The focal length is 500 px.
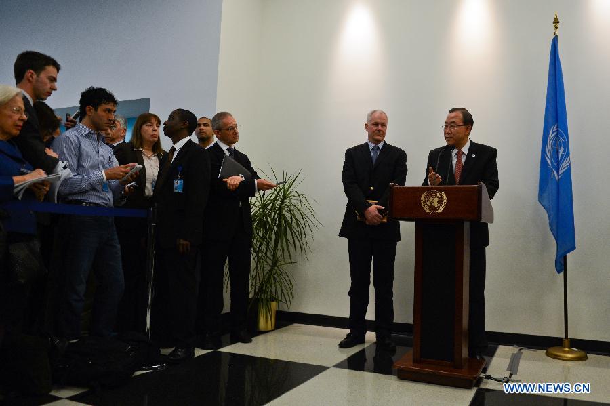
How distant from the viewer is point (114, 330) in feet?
11.7

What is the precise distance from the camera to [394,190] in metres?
2.79

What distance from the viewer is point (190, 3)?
4.58m

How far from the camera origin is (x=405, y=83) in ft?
14.5

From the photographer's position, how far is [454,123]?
11.2ft

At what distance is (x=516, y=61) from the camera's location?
13.4 ft

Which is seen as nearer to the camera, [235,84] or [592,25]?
[592,25]

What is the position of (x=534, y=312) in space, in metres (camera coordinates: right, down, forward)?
(1.78, 0.85, 3.84)

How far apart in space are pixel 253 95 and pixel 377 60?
126 cm

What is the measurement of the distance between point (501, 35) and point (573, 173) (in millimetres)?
1285

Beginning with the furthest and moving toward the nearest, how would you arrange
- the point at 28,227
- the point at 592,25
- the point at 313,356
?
the point at 592,25 → the point at 313,356 → the point at 28,227

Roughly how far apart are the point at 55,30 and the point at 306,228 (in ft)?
11.5

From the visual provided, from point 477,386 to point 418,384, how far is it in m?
0.31

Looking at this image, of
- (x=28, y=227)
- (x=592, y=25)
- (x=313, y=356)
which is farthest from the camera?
(x=592, y=25)

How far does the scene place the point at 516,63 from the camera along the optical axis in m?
4.07

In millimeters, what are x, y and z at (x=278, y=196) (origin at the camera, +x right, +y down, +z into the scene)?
(-235, -54, 4348)

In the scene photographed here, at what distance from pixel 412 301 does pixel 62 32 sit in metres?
4.55

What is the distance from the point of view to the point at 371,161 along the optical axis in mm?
3783

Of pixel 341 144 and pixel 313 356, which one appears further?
pixel 341 144

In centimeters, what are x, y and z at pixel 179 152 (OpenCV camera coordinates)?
(-78, -32, 308)

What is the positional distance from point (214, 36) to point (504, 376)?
3537 millimetres

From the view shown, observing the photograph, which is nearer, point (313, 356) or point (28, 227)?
point (28, 227)

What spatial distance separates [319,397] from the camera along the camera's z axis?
2373mm
